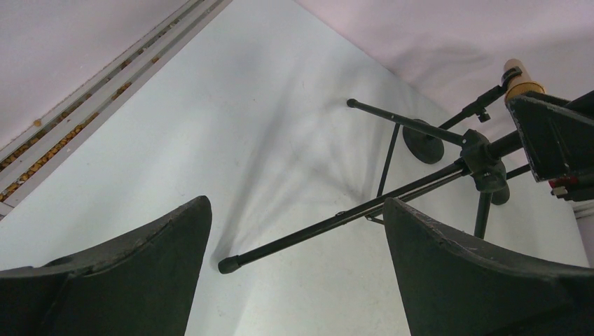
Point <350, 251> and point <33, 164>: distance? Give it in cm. It's about 43.2 centimetres.
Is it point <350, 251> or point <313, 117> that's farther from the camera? Point <313, 117>, by depth.
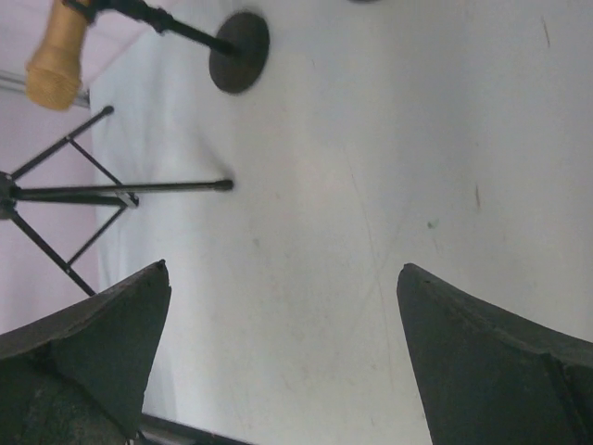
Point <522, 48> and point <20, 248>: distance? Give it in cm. It's about 92.8 centimetres.
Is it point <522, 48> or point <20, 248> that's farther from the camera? Point <20, 248>, by depth.
